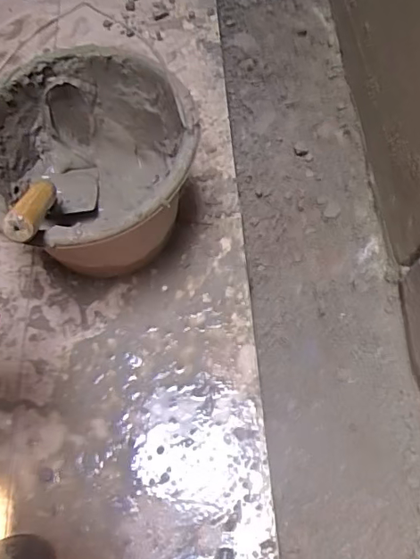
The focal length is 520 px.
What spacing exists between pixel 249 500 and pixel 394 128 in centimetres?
51.4

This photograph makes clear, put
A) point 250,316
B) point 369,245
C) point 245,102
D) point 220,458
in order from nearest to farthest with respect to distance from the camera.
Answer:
point 220,458 < point 250,316 < point 369,245 < point 245,102

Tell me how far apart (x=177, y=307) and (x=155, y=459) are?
0.19 m

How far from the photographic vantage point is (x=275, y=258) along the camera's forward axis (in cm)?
80.4

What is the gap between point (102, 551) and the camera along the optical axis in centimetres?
58.5

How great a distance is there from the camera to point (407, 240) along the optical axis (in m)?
0.68

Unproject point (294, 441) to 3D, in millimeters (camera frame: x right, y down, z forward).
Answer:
(107, 204, 675)

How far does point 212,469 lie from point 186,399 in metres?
0.09

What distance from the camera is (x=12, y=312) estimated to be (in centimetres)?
69.6

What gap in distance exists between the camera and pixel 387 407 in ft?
2.28

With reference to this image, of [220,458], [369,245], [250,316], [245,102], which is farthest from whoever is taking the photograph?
[245,102]

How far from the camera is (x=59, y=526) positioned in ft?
1.96

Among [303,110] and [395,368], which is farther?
[303,110]

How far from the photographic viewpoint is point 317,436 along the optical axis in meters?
0.68

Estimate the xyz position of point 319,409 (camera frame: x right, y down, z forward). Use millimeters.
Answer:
(143, 170, 697)

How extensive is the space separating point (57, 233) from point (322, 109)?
22.76 inches

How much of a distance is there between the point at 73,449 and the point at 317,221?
486 mm

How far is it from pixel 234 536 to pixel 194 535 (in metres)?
0.04

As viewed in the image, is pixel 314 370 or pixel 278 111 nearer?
pixel 314 370

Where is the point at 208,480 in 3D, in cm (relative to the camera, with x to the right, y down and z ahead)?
(-0.2, 22.6, 60.3)

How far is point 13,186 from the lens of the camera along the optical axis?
654 mm

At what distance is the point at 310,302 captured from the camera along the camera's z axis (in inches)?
30.16

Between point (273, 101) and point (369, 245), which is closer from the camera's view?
point (369, 245)
